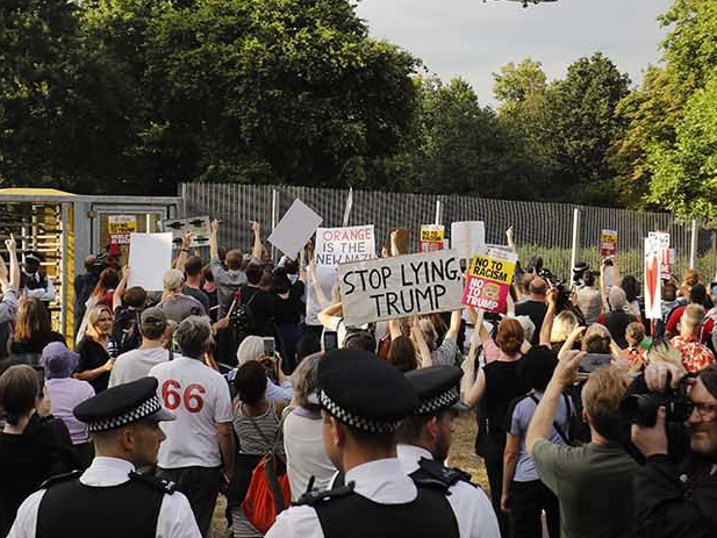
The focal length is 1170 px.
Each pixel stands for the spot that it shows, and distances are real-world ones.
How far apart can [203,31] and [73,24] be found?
15.7 ft

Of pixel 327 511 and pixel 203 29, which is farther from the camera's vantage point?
pixel 203 29

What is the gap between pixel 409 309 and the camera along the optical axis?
28.6 feet

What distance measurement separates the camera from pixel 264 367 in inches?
303

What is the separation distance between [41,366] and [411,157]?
170 feet

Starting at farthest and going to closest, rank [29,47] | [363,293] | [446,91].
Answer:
[446,91]
[29,47]
[363,293]

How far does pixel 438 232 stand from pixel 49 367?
13061 millimetres

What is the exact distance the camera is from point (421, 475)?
12.9ft

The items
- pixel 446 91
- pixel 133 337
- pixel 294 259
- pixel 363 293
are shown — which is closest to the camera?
pixel 363 293

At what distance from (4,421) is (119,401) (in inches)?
79.7

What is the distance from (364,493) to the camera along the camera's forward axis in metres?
3.55

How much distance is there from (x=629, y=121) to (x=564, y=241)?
38.0 metres

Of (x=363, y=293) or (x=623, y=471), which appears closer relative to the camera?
(x=623, y=471)

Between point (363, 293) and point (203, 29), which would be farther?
point (203, 29)

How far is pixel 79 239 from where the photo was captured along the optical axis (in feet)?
74.1

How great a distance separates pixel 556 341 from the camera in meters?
9.07

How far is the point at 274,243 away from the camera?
15.7 meters

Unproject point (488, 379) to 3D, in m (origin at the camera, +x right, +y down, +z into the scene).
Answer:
(0.94, 0.80, 8.43)

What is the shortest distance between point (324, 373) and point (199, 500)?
4.40 metres

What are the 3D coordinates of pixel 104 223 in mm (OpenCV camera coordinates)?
(-4915, -874, 22788)

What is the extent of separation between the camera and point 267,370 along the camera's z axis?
7907 millimetres

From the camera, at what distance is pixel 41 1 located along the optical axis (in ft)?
136

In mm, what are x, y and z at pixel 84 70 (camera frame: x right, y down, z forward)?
(-9798, -7099, 42230)
